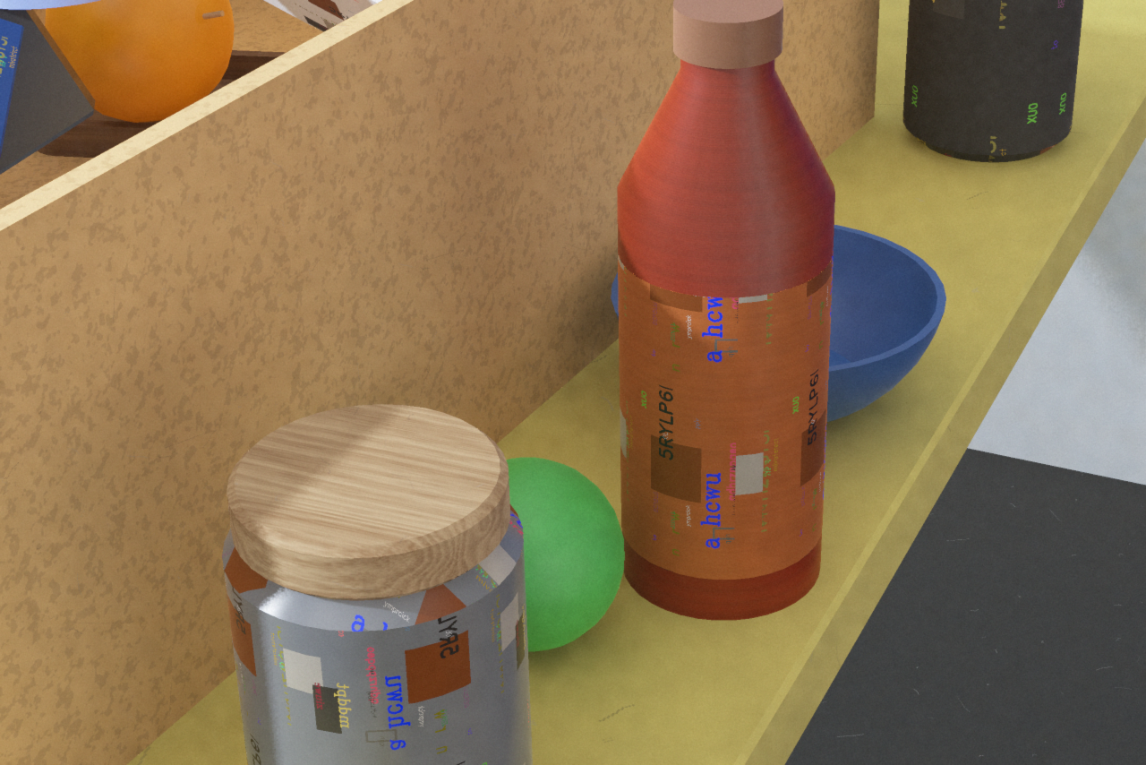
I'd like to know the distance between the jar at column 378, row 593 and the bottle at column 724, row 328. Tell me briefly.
Around 15.8 cm, point to point.
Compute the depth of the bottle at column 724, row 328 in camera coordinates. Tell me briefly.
About 61.8 cm.
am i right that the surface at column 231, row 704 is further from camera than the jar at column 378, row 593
Yes.
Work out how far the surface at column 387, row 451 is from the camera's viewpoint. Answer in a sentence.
It's 53.1 cm away.
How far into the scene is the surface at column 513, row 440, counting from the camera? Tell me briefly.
Approximately 76.1 cm.
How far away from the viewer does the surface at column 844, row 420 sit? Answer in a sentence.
It's 76.7 cm away.
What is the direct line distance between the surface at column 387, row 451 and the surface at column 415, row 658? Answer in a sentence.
My estimate is 5.3 cm.
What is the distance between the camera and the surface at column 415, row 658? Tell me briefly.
About 50.9 cm.
